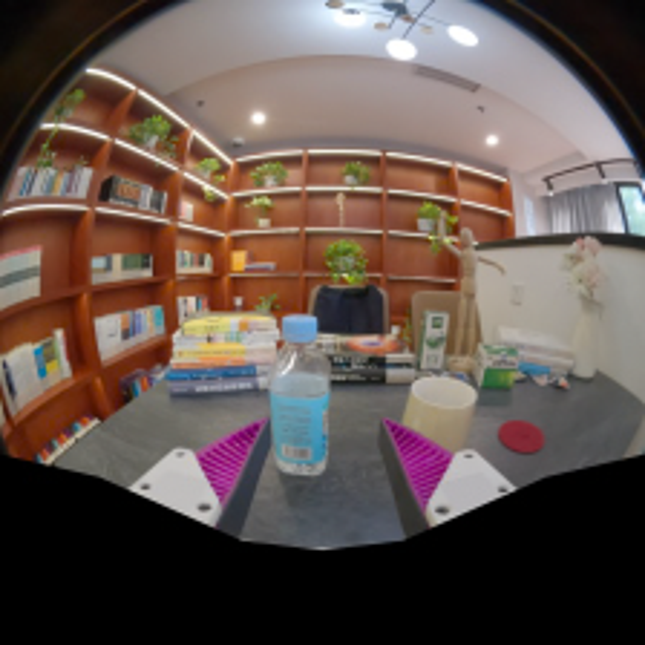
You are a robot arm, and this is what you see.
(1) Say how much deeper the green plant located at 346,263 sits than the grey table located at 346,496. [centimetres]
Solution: 207.1 cm
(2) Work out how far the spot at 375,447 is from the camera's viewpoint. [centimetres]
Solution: 29.7 cm
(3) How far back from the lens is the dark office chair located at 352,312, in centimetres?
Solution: 107.6 cm
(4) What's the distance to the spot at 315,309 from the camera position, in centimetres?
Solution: 112.2 cm
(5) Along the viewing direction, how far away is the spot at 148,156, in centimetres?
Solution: 109.2 cm
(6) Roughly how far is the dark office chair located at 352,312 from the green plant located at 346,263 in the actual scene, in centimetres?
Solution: 130.9 cm
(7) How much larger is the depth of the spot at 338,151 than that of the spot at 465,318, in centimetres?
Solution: 166.7 cm
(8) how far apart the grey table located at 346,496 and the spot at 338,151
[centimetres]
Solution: 274.1 cm
